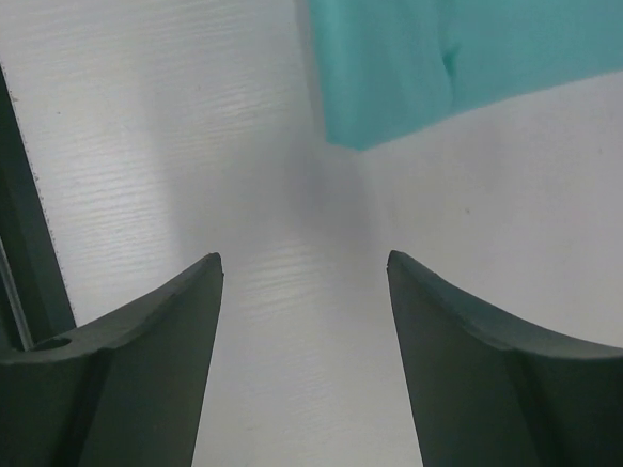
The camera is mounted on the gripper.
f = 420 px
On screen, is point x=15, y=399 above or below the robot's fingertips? below
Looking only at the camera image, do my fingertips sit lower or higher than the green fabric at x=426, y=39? lower
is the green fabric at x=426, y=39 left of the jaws no
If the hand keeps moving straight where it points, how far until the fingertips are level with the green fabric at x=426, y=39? about 0.157 m
